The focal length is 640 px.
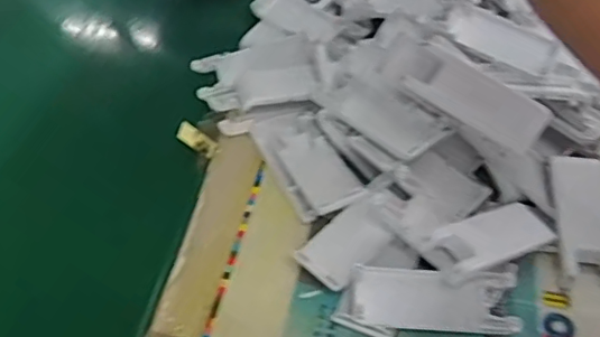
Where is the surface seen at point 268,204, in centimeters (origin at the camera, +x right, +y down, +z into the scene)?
(-2.3, 2.6, 47.2)

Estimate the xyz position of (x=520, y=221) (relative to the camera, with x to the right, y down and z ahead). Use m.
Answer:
(0.158, 0.038, 0.455)

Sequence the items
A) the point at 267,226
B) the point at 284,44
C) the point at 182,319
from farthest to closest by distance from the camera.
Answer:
the point at 284,44 > the point at 267,226 > the point at 182,319

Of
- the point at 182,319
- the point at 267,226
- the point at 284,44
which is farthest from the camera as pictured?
the point at 284,44

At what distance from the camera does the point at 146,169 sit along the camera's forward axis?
0.61 meters

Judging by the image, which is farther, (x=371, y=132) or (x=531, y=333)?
(x=371, y=132)

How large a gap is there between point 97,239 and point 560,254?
0.40 m

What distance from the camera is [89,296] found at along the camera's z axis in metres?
0.58

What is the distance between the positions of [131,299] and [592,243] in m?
0.39

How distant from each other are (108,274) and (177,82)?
192mm

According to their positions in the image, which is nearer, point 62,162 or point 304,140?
point 304,140

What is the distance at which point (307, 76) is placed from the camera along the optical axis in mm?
533

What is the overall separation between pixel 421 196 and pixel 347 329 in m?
0.11

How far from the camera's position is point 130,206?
60.8cm

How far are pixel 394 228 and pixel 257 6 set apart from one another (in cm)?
26.7

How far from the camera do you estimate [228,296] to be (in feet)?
1.40

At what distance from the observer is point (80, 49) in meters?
0.60

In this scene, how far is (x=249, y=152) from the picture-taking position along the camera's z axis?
0.51m

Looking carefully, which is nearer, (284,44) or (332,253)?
(332,253)

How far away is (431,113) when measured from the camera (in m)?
0.47

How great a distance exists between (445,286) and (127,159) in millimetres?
334

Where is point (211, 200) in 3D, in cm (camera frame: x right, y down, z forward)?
(-6.7, 2.4, 48.2)

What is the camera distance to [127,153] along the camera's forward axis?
1.996ft
